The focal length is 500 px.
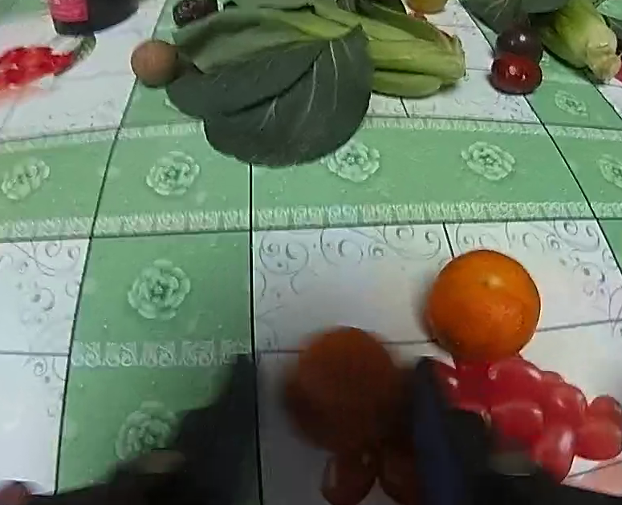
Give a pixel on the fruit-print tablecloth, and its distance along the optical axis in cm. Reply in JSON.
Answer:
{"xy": [176, 178], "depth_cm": 18.3}

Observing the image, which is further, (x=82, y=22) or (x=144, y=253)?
(x=82, y=22)

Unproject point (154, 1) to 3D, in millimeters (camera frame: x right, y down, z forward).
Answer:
(-104, -164, 284)

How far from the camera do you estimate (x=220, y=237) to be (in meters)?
0.17

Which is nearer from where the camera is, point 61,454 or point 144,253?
point 61,454

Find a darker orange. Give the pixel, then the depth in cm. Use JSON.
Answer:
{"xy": [341, 399], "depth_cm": 11.0}

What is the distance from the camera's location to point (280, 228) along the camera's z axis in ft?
0.56

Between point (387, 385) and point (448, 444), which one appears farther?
point (387, 385)

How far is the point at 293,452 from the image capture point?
0.12m

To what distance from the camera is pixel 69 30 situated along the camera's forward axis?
25.4cm

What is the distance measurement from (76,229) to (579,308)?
0.18 m

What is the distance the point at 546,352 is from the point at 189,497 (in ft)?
0.39

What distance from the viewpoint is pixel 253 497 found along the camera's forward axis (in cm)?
11.8

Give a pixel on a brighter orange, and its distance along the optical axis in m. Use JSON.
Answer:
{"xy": [482, 304], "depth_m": 0.126}

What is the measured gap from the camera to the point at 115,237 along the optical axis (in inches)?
6.55

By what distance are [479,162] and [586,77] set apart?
12.8 cm

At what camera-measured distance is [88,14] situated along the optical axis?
24.6cm

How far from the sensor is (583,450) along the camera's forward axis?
0.12m

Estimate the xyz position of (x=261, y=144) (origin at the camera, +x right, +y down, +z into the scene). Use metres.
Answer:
(-0.020, -0.042, 0.190)

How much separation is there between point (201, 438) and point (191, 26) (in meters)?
0.18
